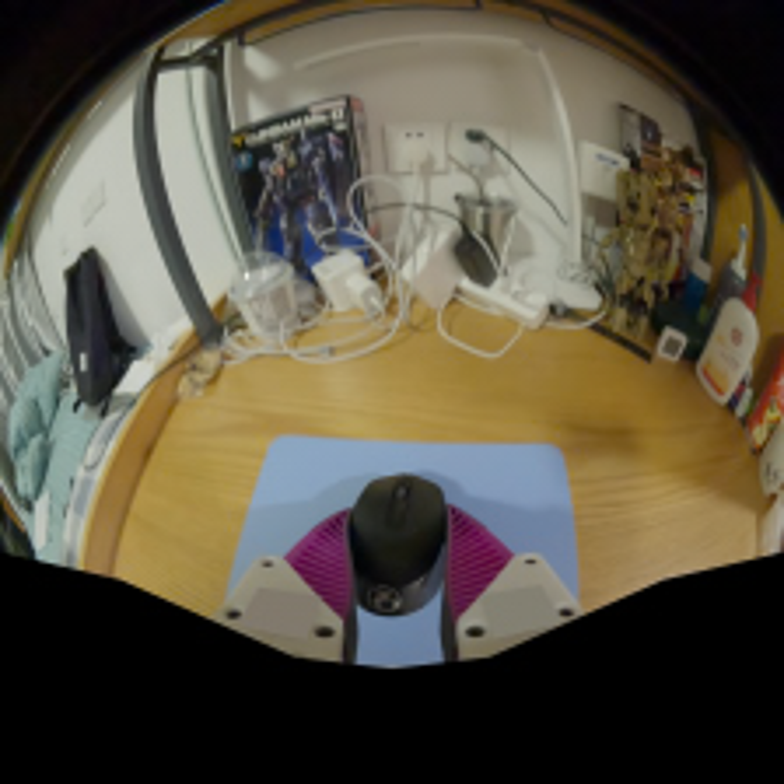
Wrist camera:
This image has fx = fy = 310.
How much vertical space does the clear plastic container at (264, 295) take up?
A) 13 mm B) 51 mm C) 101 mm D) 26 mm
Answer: C) 101 mm
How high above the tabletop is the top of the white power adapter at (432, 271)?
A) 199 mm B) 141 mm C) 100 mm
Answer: C) 100 mm
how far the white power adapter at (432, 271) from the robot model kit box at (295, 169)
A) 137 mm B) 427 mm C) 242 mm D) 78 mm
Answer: C) 242 mm
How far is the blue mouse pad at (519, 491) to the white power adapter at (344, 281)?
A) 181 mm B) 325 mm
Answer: B) 325 mm
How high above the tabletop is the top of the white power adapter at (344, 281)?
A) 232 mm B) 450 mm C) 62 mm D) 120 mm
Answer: C) 62 mm
